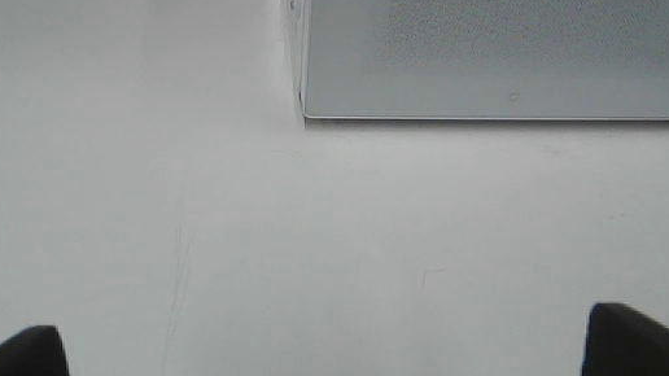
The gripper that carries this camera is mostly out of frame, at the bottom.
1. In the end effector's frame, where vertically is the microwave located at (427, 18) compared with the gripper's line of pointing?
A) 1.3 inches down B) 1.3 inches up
B) 1.3 inches up
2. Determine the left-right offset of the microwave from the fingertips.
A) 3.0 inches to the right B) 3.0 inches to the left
A) 3.0 inches to the right
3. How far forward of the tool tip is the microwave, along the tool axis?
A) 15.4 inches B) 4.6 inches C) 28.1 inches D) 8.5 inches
A) 15.4 inches
